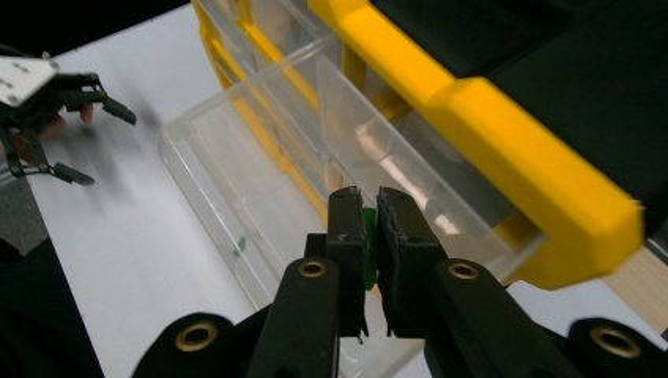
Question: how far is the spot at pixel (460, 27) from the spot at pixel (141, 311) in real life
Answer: Approximately 0.418 m.

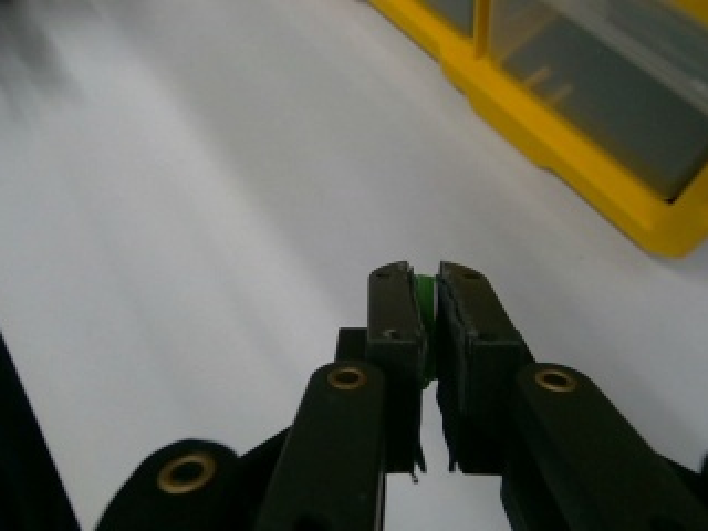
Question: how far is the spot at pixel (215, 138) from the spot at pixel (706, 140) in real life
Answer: Approximately 0.247 m.

